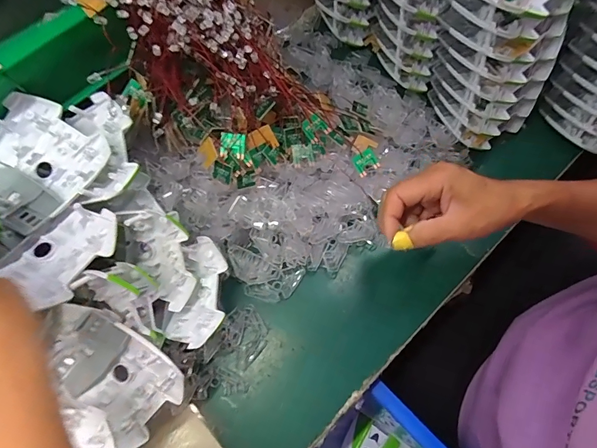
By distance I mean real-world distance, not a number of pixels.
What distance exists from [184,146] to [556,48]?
0.404 m

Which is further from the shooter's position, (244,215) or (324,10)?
(324,10)

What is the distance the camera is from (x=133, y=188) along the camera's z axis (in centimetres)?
40.0

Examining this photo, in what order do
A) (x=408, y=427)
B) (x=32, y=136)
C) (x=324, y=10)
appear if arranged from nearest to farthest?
(x=32, y=136) < (x=408, y=427) < (x=324, y=10)

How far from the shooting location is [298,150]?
420 mm

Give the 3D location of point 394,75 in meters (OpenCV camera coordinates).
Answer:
(0.129, -0.197, 0.499)

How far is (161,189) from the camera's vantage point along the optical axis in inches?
16.34

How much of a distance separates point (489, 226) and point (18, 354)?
0.336 metres

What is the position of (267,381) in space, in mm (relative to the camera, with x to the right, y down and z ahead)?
(-31, 164, 392)

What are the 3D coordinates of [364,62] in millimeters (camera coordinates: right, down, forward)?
(93, -224, 527)

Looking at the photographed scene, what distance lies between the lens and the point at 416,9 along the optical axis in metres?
0.403

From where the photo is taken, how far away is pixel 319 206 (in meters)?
0.410

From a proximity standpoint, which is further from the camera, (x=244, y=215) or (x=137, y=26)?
(x=244, y=215)

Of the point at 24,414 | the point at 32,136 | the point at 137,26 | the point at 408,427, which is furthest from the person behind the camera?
the point at 408,427

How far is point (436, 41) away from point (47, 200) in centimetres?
43.7

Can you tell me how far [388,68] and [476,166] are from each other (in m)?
0.178

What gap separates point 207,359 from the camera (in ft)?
1.273

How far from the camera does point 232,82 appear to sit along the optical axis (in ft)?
1.176

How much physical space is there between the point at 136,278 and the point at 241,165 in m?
0.152

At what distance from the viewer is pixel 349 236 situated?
41.3 cm

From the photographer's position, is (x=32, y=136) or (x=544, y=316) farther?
(x=544, y=316)

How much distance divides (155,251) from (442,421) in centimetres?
49.6

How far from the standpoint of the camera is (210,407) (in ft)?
1.240
